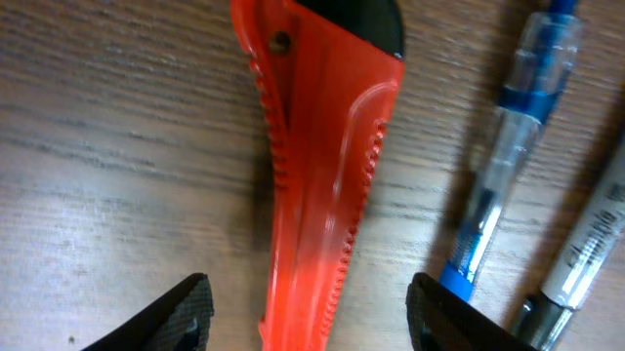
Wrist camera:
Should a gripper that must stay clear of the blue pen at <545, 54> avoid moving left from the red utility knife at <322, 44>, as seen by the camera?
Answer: No.
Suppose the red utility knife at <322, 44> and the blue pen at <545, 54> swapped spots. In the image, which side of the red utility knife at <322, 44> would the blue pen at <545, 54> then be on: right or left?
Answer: Left.
